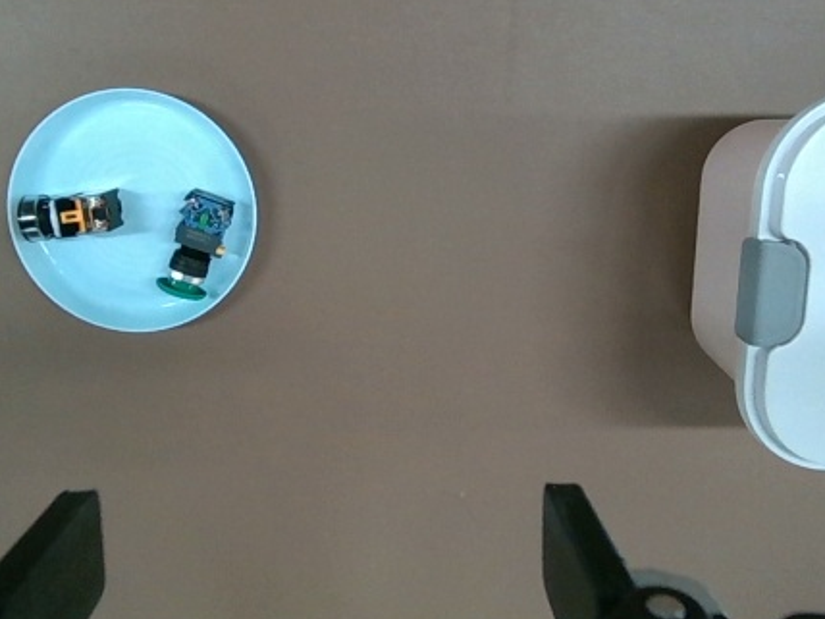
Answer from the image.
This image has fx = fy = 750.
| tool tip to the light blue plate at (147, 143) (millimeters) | 449 |
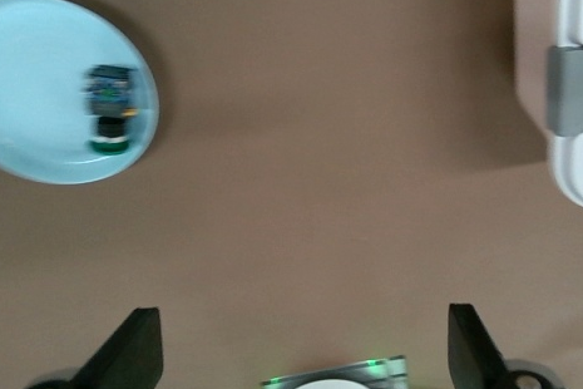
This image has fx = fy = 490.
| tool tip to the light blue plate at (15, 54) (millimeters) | 412 |
